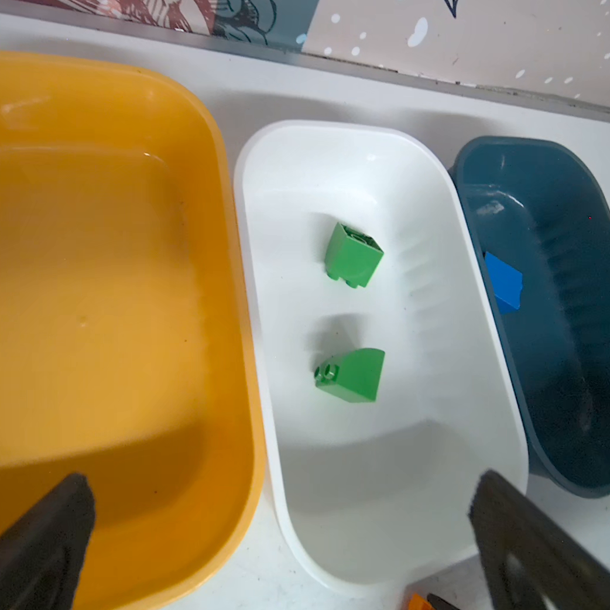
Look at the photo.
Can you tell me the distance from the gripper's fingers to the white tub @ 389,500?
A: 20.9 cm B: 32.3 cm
A: 20.9 cm
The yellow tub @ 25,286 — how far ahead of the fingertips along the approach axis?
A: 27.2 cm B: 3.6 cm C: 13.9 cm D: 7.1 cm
C: 13.9 cm
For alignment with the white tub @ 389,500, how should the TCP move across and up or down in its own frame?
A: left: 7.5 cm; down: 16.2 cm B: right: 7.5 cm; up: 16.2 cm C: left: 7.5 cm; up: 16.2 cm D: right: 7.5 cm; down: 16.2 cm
D: right: 7.5 cm; down: 16.2 cm
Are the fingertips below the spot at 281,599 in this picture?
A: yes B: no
B: no
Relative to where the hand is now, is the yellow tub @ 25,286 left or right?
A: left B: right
A: left
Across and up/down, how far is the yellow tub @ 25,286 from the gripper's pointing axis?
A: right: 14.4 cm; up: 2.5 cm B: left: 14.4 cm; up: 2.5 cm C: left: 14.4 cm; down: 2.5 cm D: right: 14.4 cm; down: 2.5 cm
C: left: 14.4 cm; down: 2.5 cm
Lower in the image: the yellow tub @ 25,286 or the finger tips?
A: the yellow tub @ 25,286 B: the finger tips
B: the finger tips
